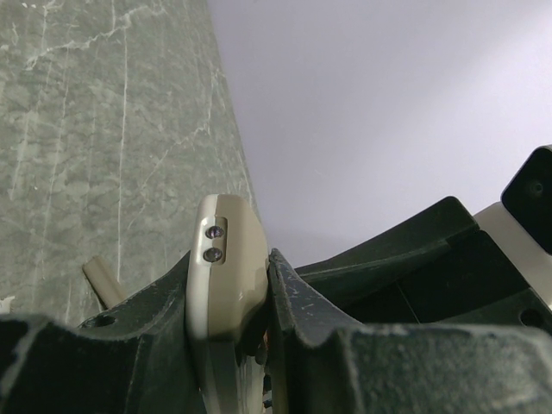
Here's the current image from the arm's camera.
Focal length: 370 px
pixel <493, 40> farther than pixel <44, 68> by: 17.0 inches
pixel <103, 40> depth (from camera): 15.3 inches
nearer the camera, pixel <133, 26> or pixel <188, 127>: pixel <133, 26>
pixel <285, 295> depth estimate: 3.8 inches
